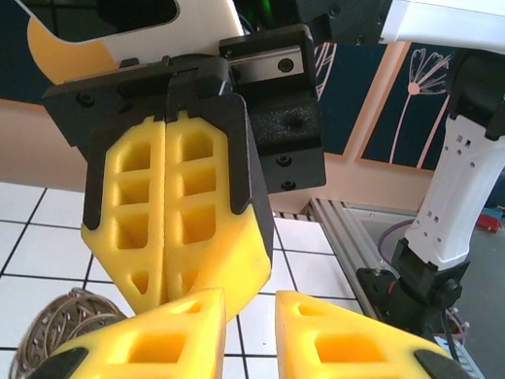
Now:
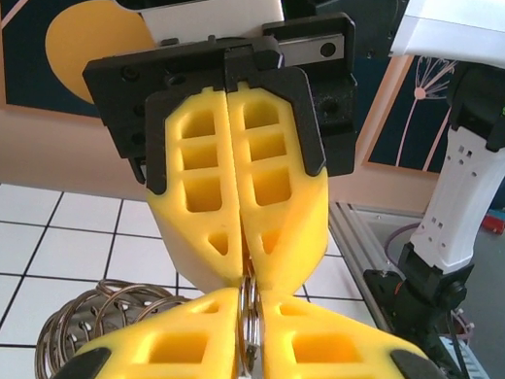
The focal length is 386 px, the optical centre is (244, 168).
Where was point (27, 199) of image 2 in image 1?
[8, 196]
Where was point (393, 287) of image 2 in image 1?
[387, 285]
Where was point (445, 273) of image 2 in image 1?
[440, 270]
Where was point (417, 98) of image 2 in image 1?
[410, 93]
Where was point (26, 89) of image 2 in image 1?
[8, 82]
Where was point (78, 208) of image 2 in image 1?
[61, 205]
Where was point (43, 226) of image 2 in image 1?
[23, 223]
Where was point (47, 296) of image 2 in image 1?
[25, 296]
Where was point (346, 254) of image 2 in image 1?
[338, 252]
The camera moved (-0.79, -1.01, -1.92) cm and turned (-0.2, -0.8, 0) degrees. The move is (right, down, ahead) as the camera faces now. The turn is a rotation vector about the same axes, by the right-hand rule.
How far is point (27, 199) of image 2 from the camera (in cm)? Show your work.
Same point in image 1: (8, 196)
Lens distortion: small
With the camera's turn undone = (8, 196) rotated by (0.2, 0.8, 0) degrees = (15, 194)
Disparity in x = 15 - 27 = -12 px
Pixels from centre = 15 - 244 = -229 px
Depth = (focal length * move right - pixels from centre * move ahead) / disparity = (386 * (-0.79) - (-229) * (-1.92)) / (-12) = (-304.94 - 439.68) / (-12) = -744.62 / (-12) = 62.1 cm
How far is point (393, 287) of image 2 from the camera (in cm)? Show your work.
Same point in image 1: (387, 285)
Lens distortion: small
With the camera's turn undone = (387, 285) rotated by (0.2, 0.8, 0) degrees = (393, 284)
Disparity in y = 284 - 287 = -3 px, too small to triangulate
Estimated depth ≈ 63.6 cm
